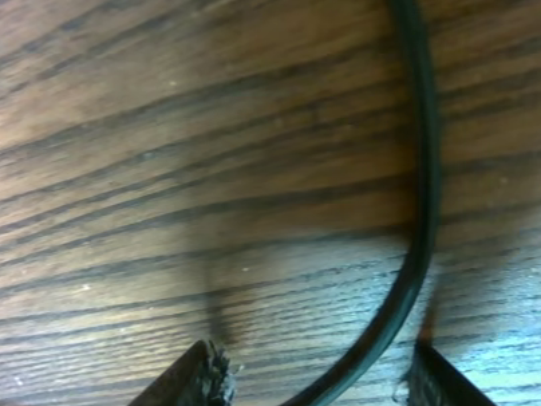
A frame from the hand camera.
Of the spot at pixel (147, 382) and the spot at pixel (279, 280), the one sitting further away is the spot at pixel (147, 382).
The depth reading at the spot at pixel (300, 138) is seventy-seven millimetres.
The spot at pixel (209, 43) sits seventy-four millimetres from the camera.
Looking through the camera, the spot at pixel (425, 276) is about eighty-two millimetres away.
